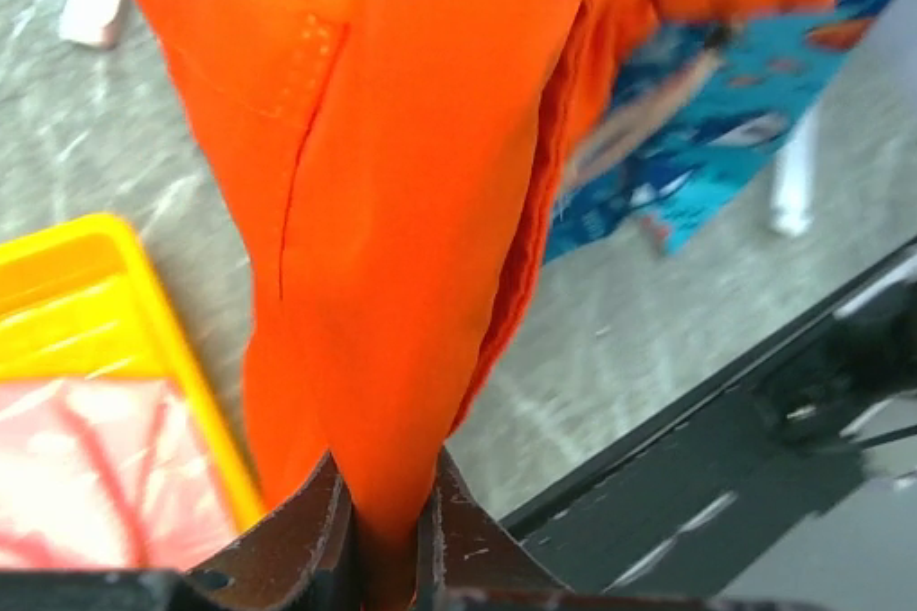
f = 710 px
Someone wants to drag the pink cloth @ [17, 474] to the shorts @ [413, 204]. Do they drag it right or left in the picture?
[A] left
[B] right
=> B
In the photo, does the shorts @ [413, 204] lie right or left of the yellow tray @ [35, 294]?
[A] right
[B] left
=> A
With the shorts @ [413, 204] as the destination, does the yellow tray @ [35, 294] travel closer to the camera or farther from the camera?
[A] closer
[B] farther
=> A
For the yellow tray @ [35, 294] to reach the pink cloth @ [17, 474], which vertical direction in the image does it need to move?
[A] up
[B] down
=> B
